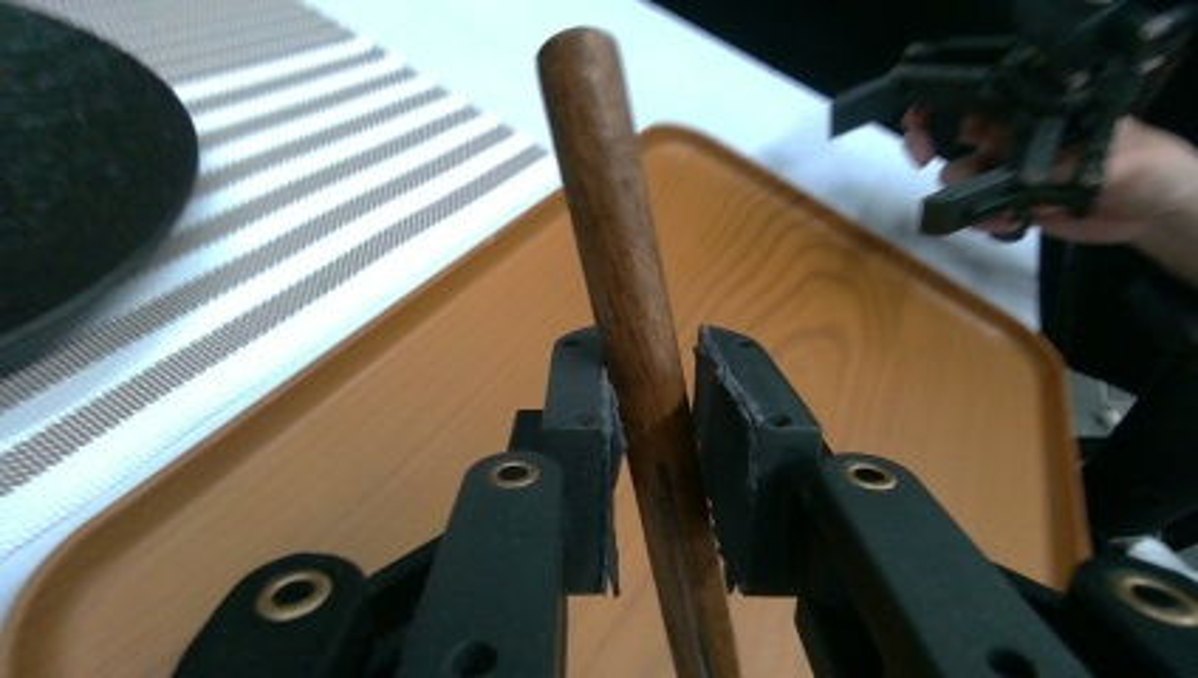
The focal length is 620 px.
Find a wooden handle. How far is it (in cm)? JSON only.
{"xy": [583, 91], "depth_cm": 8.4}
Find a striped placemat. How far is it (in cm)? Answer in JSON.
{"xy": [363, 176], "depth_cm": 27.7}
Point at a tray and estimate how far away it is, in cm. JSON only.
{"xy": [930, 382], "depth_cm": 30.0}
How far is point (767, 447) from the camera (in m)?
0.076
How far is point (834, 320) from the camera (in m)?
0.309
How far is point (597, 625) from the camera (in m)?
0.175
